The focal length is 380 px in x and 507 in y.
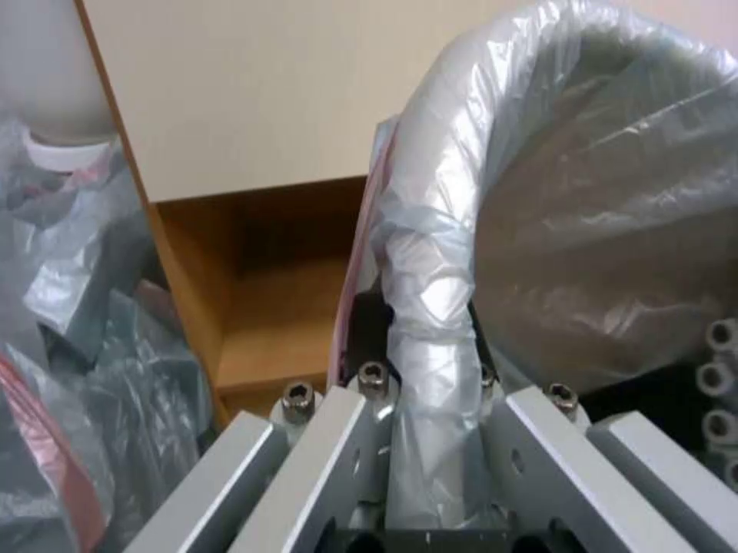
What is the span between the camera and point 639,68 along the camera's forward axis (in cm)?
12.9

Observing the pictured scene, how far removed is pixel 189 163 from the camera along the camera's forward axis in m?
0.314

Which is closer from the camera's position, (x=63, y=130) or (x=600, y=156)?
(x=600, y=156)

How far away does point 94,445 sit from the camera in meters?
0.298

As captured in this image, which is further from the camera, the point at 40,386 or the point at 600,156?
the point at 40,386

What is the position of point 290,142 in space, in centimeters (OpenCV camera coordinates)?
(-6.4, -8.6, 31.7)

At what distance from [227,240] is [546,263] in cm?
48.1

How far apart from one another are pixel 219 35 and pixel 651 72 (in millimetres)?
263

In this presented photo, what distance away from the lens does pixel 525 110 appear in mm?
127

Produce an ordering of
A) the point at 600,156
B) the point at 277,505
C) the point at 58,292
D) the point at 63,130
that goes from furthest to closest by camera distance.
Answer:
the point at 63,130 > the point at 58,292 > the point at 600,156 > the point at 277,505

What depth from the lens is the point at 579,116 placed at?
14.2 cm

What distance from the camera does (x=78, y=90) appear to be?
2.602ft

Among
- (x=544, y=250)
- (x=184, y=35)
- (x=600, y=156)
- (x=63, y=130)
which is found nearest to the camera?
(x=600, y=156)

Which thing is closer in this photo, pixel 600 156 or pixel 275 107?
pixel 600 156

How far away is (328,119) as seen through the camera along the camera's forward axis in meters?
0.313

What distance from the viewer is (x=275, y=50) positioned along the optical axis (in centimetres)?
28.2

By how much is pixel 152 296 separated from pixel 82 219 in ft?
0.337

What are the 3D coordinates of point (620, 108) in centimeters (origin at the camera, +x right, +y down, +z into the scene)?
(9.4, -4.8, 13.8)

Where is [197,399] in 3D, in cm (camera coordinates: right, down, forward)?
(-19.0, 10.1, 42.4)

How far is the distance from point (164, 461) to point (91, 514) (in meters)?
0.090

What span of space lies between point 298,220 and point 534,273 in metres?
0.553

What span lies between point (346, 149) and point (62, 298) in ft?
1.069

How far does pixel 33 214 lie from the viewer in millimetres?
519
